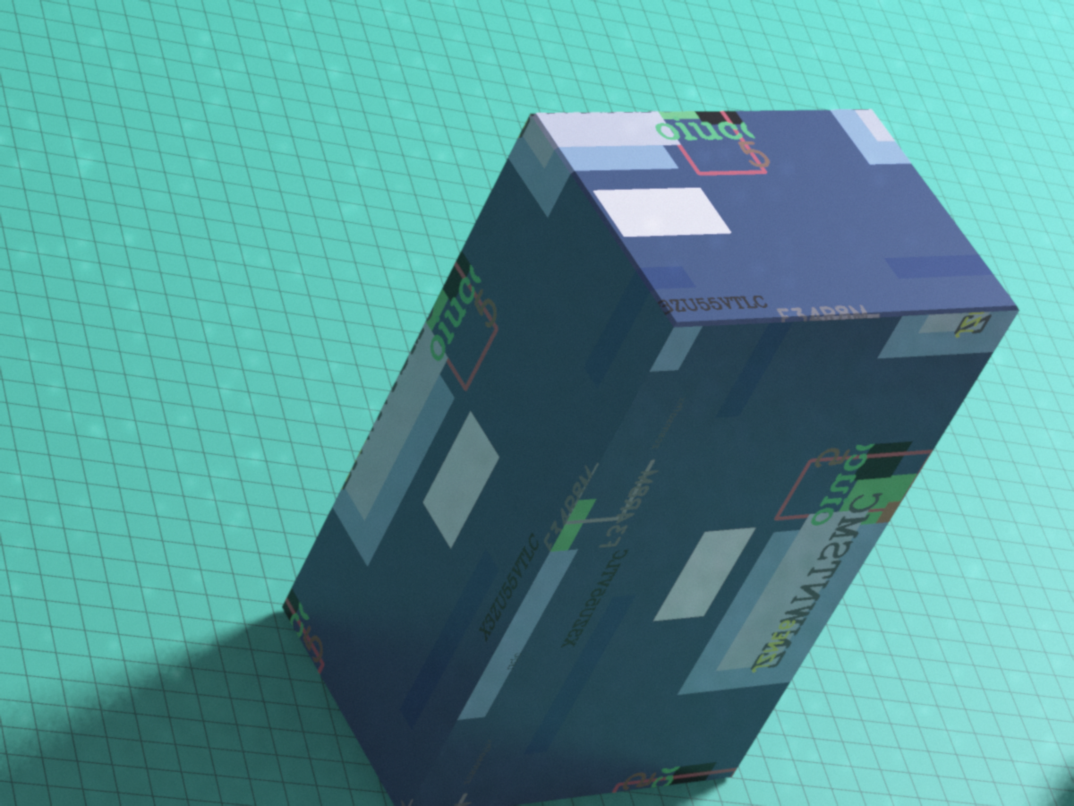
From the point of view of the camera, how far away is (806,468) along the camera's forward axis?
926 mm

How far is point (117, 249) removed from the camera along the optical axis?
106.9 centimetres

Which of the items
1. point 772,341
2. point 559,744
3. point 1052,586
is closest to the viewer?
point 772,341

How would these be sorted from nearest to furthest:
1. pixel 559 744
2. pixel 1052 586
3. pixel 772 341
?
pixel 772 341, pixel 559 744, pixel 1052 586

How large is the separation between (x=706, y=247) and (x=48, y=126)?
0.266 metres

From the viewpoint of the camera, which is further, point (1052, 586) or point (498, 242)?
point (1052, 586)

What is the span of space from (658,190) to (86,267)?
8.38 inches

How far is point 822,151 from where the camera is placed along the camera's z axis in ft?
3.065

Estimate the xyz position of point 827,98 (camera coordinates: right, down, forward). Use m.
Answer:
(0.086, -0.091, 1.256)

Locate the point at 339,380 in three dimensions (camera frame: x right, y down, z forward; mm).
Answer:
(-50, -6, 1065)

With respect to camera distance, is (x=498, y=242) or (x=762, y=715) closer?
(x=498, y=242)

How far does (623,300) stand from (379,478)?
10.2 cm

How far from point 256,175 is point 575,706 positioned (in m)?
0.222

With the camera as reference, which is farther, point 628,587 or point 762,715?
point 762,715

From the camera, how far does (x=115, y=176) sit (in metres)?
1.090

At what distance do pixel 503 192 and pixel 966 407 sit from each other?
28.8 centimetres

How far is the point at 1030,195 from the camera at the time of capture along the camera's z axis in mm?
1260

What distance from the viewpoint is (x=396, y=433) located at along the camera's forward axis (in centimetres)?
94.9

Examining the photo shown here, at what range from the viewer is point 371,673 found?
962 millimetres

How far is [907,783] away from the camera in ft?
3.399

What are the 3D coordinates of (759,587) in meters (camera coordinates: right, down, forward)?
(0.050, 0.042, 0.953)

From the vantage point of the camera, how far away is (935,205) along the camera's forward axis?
0.936 m

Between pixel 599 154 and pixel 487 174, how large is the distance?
26.0 cm
